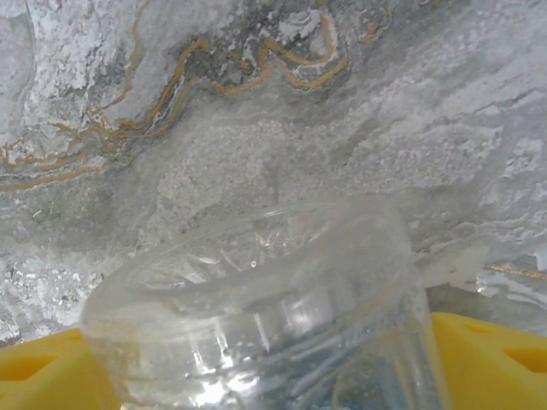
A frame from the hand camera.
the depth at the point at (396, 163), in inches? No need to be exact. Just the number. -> 4
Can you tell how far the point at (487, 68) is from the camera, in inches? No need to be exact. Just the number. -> 3
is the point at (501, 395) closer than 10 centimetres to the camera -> yes
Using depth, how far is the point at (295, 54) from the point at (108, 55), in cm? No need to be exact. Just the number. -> 6
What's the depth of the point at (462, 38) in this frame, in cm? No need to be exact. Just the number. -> 9
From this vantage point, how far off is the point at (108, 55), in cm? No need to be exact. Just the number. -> 10
